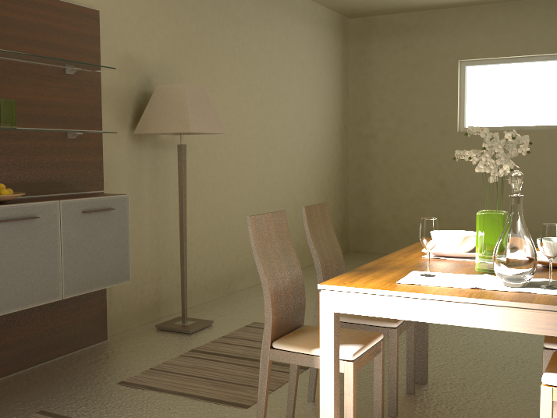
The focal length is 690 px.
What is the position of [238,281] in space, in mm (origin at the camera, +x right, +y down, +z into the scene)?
(-378, 684, 6476)

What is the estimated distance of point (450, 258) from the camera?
3260 millimetres

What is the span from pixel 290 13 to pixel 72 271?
4.32m

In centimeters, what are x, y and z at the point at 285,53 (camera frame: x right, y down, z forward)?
(8, -162, 723)

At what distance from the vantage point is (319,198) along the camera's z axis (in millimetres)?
8133

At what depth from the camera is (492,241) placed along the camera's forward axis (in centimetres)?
287

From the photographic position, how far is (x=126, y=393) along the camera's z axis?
372cm

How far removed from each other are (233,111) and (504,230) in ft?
13.3

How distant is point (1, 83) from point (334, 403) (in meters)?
2.62

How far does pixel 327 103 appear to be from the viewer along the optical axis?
8252 millimetres

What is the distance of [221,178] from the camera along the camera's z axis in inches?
242

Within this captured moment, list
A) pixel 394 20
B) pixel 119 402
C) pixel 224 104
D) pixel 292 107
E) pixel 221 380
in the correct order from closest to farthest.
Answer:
pixel 119 402, pixel 221 380, pixel 224 104, pixel 292 107, pixel 394 20

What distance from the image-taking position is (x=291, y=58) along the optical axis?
24.1ft

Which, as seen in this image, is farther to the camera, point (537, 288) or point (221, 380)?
point (221, 380)

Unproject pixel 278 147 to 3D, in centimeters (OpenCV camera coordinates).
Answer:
(-1, -64, 713)

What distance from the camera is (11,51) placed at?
11.9 feet

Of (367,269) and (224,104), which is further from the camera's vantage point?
(224,104)

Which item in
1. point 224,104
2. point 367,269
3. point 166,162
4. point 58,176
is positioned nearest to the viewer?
point 367,269

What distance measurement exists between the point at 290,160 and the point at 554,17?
11.0ft

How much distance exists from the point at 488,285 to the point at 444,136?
605 cm

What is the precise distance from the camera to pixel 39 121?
13.6 feet

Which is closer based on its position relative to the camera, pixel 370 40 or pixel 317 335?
pixel 317 335

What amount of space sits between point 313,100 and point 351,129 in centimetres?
117
